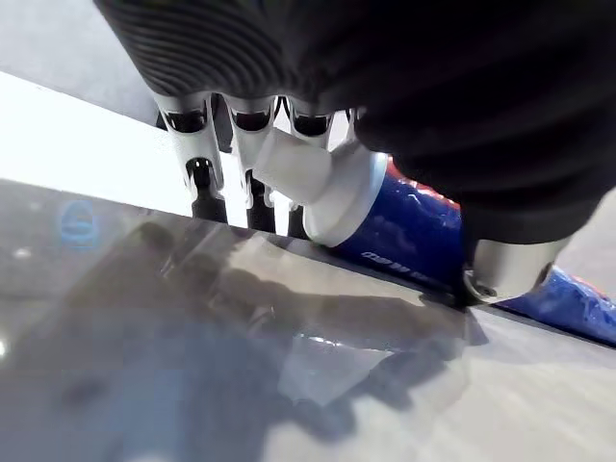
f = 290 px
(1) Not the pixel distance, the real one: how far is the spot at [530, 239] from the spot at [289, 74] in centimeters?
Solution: around 7.1 cm
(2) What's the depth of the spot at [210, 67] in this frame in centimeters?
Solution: around 6.4 cm
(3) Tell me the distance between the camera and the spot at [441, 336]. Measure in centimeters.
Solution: around 9.9 cm
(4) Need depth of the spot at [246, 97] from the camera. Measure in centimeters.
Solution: around 7.6 cm
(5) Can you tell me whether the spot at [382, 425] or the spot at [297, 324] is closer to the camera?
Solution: the spot at [382, 425]
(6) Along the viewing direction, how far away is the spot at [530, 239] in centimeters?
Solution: around 7.3 cm
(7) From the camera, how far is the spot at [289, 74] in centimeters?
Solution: around 6.3 cm
